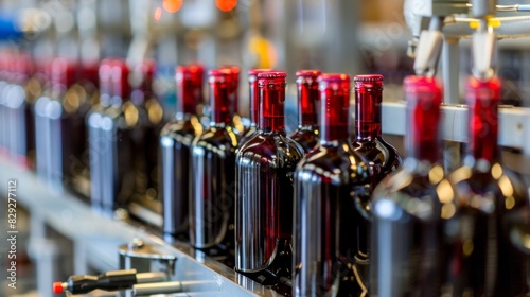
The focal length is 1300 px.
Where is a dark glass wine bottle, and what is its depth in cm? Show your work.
Position in the image: (267, 189)
Opposite edges: (261, 282), (274, 72)
Size in the image = √((274 - 261)² + (282 - 72)²) = 210 px
Actual size ≈ 26.3 cm
Depth = focal length × actual size / size in the image = 1300 × 26.3 / 210 = 162.8 cm
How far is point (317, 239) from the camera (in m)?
1.44
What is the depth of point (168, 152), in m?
1.98
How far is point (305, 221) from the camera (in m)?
1.45
